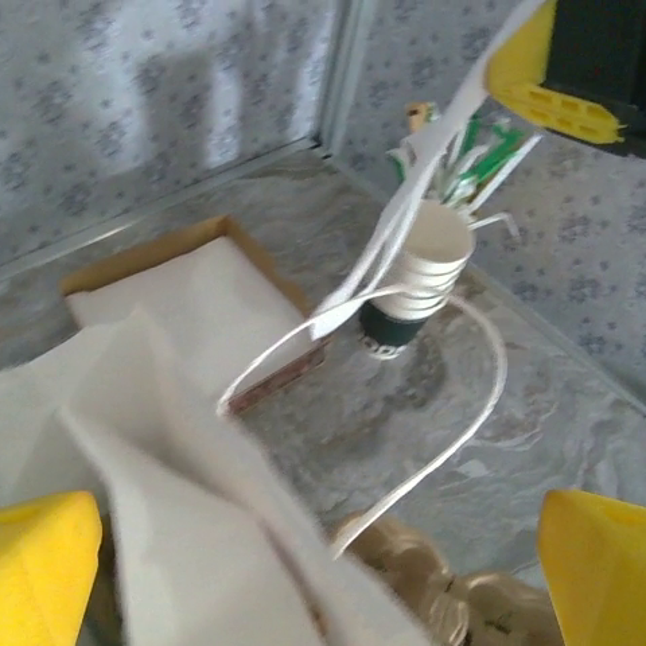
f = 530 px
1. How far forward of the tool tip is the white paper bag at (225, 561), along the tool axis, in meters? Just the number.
0.127
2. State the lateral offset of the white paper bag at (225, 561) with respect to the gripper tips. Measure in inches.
1.9 left
